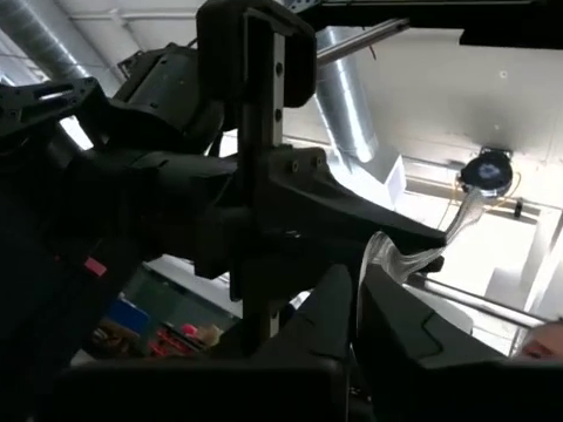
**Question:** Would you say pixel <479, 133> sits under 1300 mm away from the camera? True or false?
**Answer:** false

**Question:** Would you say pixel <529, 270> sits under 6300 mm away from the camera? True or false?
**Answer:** true

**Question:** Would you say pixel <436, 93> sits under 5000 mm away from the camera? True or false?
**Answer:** true

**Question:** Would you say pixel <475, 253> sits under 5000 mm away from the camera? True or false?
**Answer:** true

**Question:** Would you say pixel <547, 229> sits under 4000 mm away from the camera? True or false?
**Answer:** true

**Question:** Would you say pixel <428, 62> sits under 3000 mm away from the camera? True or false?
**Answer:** true

